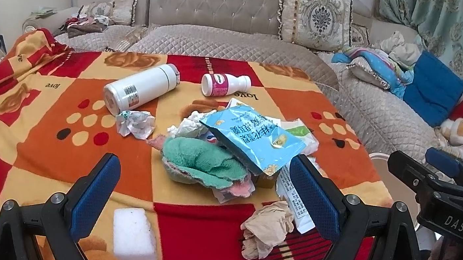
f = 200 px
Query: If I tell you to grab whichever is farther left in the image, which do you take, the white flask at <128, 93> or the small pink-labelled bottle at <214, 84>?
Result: the white flask
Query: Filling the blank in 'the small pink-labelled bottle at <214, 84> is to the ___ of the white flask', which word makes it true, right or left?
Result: right
